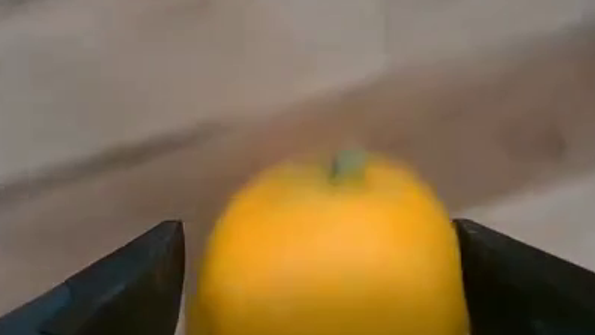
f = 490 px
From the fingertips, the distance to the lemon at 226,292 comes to 3.0 cm.
